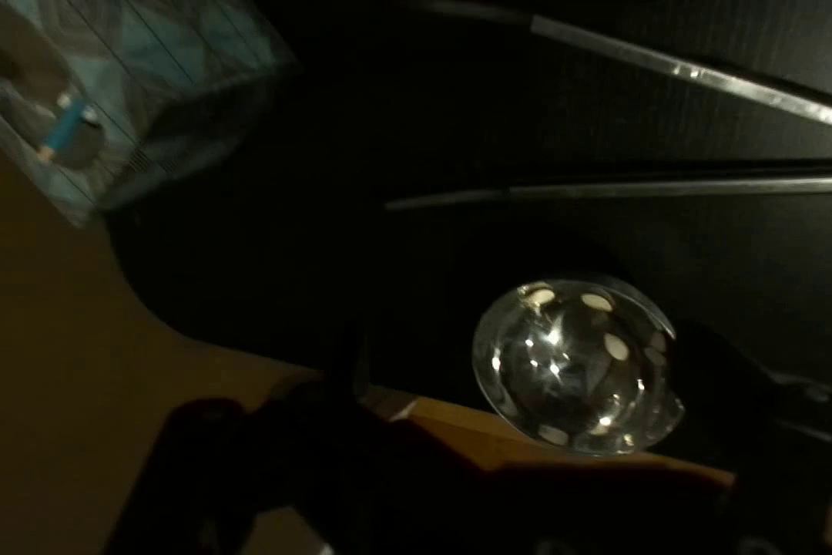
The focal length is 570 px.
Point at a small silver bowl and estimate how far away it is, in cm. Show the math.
Location: (575, 338)
Opposite edges: (566, 278), (586, 455)
Span in pixels = √((586 - 566)² + (455 - 278)²) = 178 px
Physical span ≈ 10.7 cm
Depth = focal length × physical span / span in pixels = 570 × 10.7 / 178 = 34.3 cm
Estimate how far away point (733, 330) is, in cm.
34.1
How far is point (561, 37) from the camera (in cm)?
29.5
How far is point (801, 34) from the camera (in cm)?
26.4
